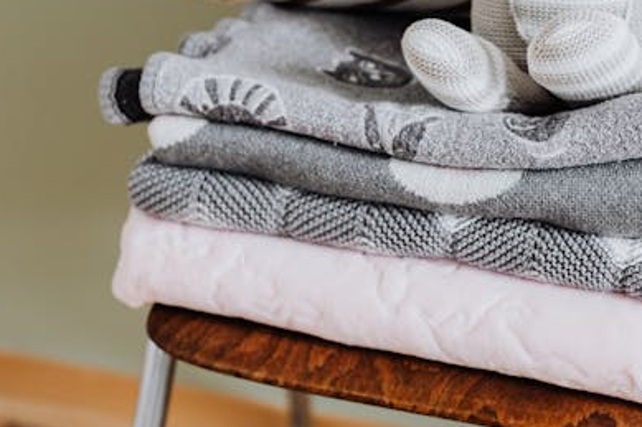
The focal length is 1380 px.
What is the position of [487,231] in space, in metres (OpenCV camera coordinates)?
(0.08, 0.01, 0.69)

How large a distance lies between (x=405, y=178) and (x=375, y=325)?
8cm

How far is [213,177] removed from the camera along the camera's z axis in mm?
748

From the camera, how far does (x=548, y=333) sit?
26.6 inches

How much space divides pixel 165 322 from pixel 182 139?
0.11 m

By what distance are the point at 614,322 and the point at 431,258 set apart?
0.10m

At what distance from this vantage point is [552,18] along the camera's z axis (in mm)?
712

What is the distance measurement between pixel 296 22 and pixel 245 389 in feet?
1.91

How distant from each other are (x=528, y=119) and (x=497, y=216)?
0.05m

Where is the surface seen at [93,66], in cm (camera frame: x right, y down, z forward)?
(-20, -13, 125)

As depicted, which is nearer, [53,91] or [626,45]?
[626,45]

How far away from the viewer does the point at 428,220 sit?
0.70 metres

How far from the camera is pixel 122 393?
139cm

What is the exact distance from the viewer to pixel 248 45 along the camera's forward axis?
0.81 m

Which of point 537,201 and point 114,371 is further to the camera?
point 114,371

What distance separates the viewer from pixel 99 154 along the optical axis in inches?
50.7

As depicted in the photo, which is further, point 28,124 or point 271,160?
point 28,124

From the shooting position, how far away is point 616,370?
661mm

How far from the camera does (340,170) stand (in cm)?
71

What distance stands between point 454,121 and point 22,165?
0.72m

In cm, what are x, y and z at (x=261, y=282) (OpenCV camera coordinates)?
(-3, 4, 74)
